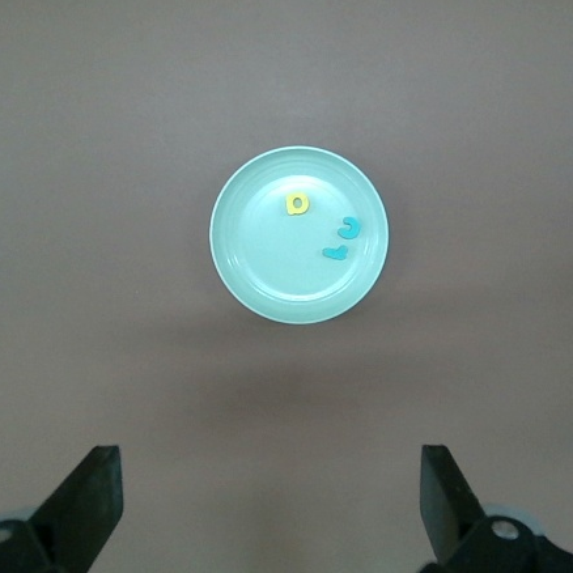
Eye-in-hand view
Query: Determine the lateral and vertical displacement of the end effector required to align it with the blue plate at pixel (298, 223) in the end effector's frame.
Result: 3mm to the right, 73mm up
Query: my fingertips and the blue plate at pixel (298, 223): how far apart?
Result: approximately 429mm
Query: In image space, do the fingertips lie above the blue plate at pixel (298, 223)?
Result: no
